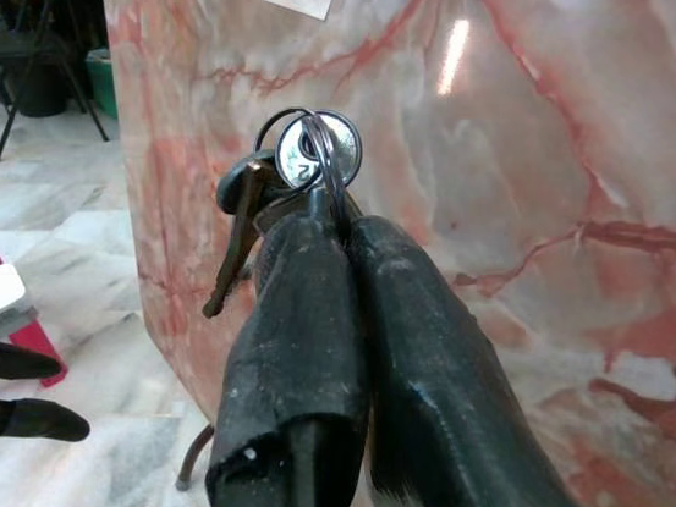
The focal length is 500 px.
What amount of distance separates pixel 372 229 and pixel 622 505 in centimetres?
24.4

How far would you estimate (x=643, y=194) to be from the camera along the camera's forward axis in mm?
202

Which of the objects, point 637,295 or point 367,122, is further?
point 367,122

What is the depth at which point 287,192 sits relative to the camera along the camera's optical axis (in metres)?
0.113

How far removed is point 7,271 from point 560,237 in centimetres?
34.4

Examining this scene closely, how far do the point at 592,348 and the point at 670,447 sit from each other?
0.051m

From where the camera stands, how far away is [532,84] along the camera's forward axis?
0.744 ft

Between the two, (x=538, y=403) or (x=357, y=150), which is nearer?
(x=357, y=150)

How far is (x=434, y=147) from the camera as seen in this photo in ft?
0.917

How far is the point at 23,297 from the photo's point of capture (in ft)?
1.028

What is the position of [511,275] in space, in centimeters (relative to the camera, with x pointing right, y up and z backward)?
(9.2, -1.2, -26.0)

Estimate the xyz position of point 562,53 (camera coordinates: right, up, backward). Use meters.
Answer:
(0.098, 0.088, -0.213)

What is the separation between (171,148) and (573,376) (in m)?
0.509

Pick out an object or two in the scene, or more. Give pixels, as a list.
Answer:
- metal ring (312, 158)

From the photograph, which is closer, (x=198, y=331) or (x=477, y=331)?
(x=477, y=331)

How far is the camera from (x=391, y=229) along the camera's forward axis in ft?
0.288

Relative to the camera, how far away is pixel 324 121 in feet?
0.357

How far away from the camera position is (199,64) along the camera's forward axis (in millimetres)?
477
